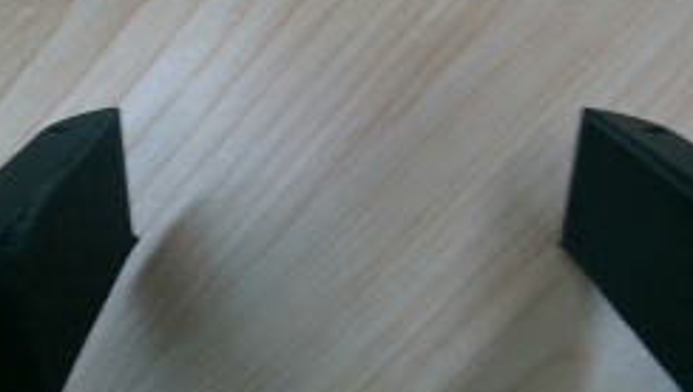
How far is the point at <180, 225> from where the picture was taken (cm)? The depth is 11.0 cm.
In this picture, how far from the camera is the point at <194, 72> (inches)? Looks like 4.7 in.
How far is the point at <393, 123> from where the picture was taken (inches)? Depth: 4.6 in.
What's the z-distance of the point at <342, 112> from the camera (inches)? Depth: 4.6 in.
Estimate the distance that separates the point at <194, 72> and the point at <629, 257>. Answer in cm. About 8.3 cm apart.
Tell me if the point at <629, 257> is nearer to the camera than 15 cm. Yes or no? yes
